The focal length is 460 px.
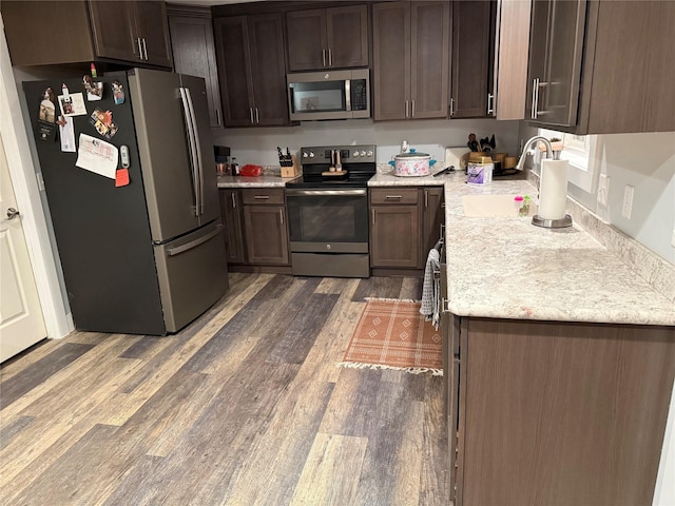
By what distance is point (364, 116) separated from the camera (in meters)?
3.94

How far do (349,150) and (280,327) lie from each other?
196 centimetres

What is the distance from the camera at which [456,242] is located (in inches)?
77.4

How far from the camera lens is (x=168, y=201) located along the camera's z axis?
2.99 meters

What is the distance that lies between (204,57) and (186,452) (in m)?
3.37

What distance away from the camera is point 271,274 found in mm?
4344

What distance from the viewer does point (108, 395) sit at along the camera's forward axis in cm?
250

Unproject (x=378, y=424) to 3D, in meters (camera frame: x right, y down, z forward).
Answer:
(0.19, 0.81, 2.18)

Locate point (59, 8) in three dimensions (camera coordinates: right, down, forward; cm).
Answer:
(-161, -142, 266)

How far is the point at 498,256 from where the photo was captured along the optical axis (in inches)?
68.5

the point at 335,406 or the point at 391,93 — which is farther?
the point at 391,93

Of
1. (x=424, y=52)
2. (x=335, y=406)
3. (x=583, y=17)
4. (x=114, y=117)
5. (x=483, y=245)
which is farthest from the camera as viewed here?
(x=424, y=52)

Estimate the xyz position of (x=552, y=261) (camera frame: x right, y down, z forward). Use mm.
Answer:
(776, 32, 1659)

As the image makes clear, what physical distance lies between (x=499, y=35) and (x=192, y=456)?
2.95 meters

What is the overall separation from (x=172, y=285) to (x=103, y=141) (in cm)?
99

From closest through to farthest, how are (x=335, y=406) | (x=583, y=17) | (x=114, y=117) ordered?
1. (x=583, y=17)
2. (x=335, y=406)
3. (x=114, y=117)

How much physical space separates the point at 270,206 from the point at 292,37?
1.44 m

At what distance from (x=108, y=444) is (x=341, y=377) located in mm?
1189

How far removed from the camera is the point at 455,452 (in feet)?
4.89

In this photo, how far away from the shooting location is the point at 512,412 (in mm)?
1393

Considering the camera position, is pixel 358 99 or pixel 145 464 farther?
pixel 358 99

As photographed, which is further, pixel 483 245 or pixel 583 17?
pixel 483 245

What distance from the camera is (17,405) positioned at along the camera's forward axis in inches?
96.9
